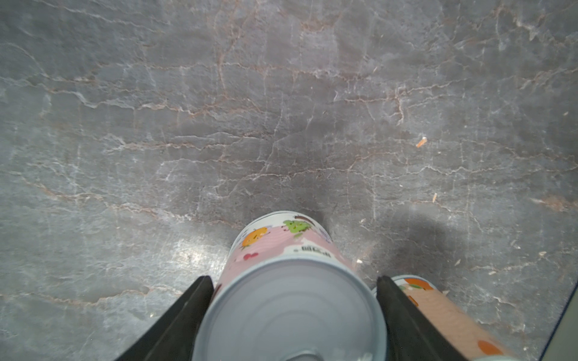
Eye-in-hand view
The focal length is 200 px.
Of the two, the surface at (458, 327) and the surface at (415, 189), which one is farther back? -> surface at (415, 189)
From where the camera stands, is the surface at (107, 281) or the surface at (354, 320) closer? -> surface at (354, 320)
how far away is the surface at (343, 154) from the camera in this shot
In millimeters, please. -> 135
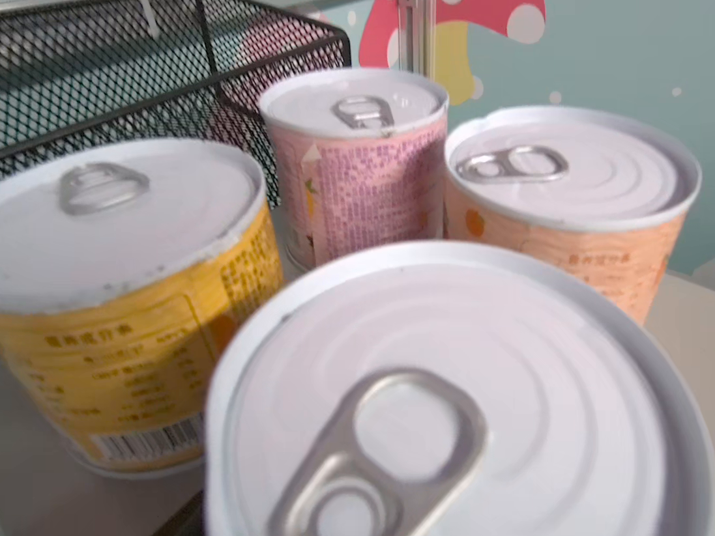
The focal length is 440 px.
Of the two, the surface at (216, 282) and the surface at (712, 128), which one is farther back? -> surface at (712, 128)
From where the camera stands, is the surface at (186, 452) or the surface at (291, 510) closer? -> surface at (291, 510)
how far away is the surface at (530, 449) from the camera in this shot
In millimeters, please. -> 67
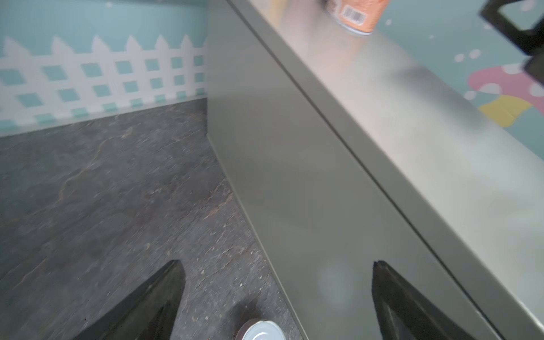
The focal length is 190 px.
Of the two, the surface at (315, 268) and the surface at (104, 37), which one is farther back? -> surface at (104, 37)
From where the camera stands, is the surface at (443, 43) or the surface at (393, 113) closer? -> surface at (393, 113)
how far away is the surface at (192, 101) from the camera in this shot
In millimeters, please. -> 579
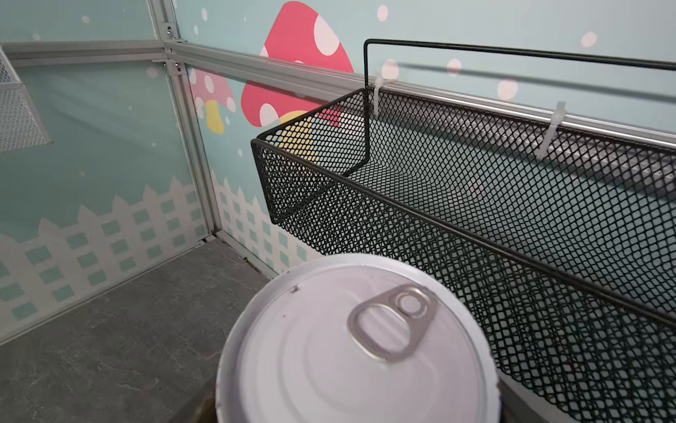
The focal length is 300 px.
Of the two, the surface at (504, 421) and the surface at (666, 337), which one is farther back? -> surface at (666, 337)
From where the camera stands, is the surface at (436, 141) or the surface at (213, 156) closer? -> surface at (436, 141)
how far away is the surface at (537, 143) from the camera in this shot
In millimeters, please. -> 230
